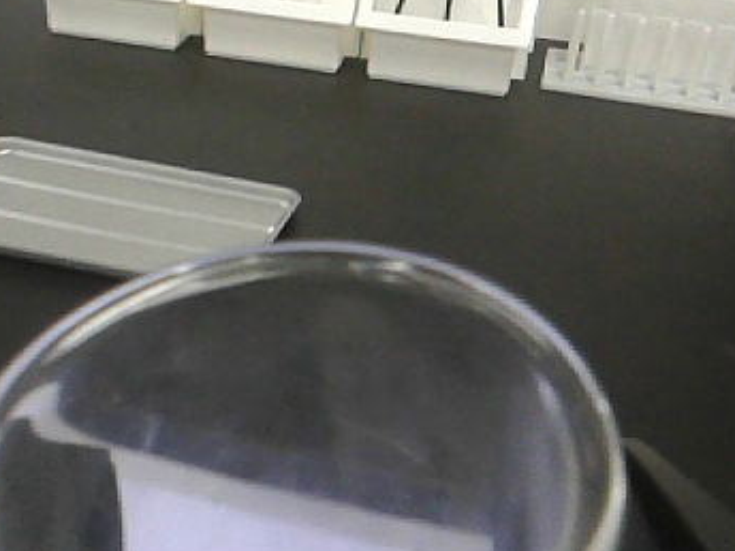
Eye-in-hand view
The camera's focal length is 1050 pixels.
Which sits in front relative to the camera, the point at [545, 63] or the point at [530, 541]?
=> the point at [530, 541]
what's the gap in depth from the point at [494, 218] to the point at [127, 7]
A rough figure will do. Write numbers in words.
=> twenty-four centimetres
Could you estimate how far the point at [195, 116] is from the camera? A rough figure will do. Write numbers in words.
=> eighty-five centimetres
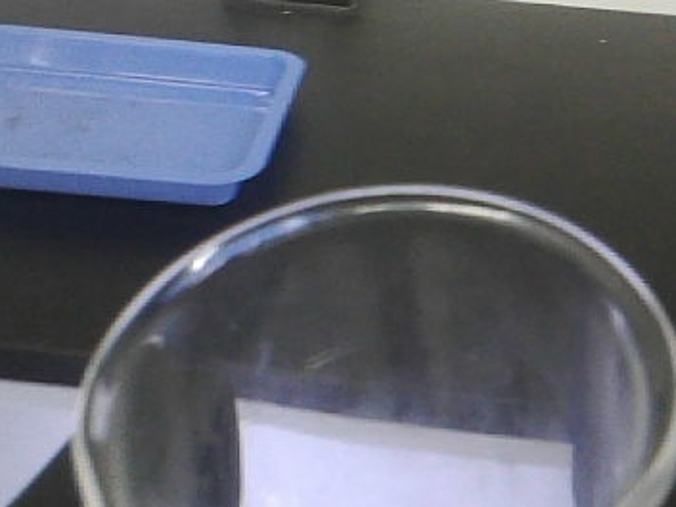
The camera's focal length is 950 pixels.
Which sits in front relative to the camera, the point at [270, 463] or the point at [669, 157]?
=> the point at [270, 463]
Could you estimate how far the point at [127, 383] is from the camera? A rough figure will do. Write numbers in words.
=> ten centimetres
